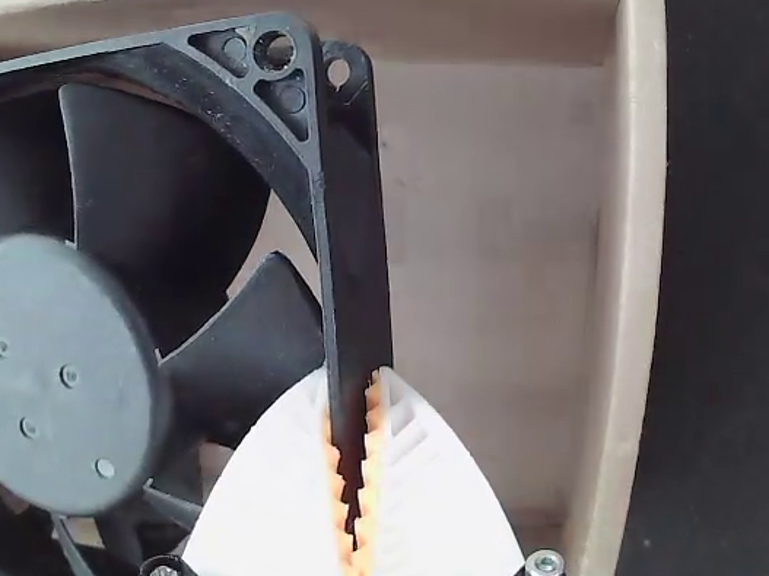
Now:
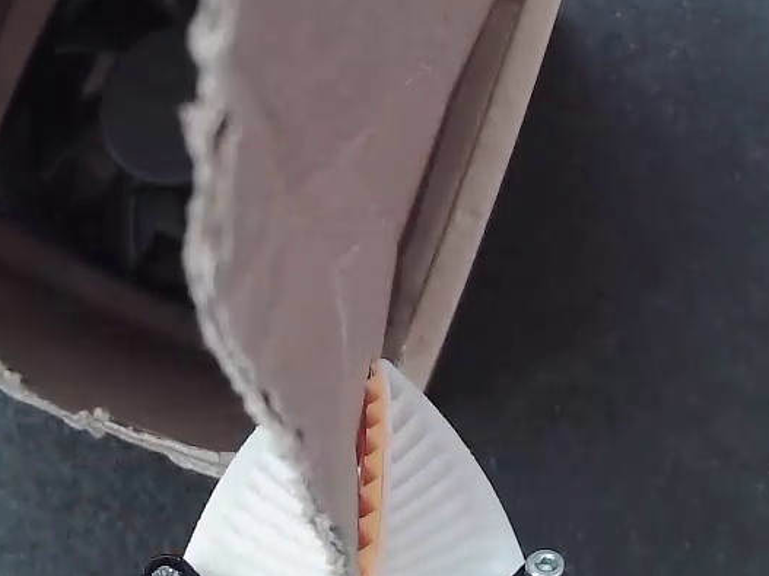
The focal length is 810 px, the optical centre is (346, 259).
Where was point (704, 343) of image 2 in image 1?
out of view
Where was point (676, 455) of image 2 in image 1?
out of view
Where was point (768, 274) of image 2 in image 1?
out of view
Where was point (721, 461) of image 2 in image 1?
out of view
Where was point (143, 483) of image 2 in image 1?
out of view
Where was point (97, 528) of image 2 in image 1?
out of view
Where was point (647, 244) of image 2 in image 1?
out of view
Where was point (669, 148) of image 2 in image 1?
out of view
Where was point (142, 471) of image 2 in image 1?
out of view
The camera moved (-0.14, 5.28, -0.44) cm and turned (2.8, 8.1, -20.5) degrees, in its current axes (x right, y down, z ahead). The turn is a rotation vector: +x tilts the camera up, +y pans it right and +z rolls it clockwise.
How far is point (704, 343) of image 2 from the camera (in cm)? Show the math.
Match in image 1: out of view, so can't triangulate
Depth by eye ≈ 19.8 cm
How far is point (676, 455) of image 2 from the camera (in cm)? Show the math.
Match in image 1: out of view, so can't triangulate
Depth by eye ≈ 19.7 cm
